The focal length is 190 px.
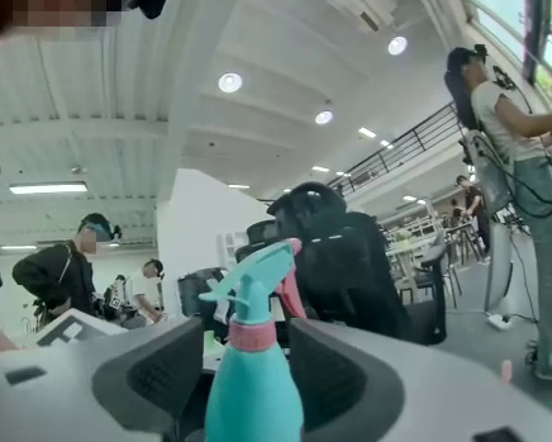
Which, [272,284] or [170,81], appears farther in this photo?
[170,81]

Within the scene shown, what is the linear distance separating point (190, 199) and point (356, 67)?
5012 mm

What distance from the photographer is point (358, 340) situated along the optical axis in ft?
0.24

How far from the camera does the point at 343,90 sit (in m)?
4.52

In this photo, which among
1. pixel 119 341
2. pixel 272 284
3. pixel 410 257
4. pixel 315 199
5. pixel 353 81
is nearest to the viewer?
pixel 119 341

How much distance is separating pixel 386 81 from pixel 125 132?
6168 mm

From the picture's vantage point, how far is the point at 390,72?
4.07 m

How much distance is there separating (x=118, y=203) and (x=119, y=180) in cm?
70.4

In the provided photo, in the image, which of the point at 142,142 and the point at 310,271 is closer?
the point at 310,271

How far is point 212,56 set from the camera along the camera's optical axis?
3.612ft

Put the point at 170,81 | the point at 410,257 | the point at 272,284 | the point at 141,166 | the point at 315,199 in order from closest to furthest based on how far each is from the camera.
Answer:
the point at 272,284 → the point at 315,199 → the point at 170,81 → the point at 410,257 → the point at 141,166

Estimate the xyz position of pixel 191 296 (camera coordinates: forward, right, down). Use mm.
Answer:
(2379, -1152, 1074)

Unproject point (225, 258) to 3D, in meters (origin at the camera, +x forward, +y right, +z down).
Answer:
(3.753, -1.009, 0.783)

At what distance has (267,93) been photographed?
4144mm

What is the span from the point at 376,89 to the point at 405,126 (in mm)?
1304

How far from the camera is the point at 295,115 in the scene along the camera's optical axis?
16.335 ft

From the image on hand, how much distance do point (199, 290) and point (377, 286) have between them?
2.34 metres

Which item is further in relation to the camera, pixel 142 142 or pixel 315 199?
pixel 142 142

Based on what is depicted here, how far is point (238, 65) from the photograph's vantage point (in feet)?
10.66

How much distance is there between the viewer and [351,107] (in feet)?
16.69

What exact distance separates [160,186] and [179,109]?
1502 millimetres

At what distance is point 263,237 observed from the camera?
4.026 feet

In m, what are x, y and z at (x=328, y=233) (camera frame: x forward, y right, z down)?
(0.616, 0.170, 0.040)
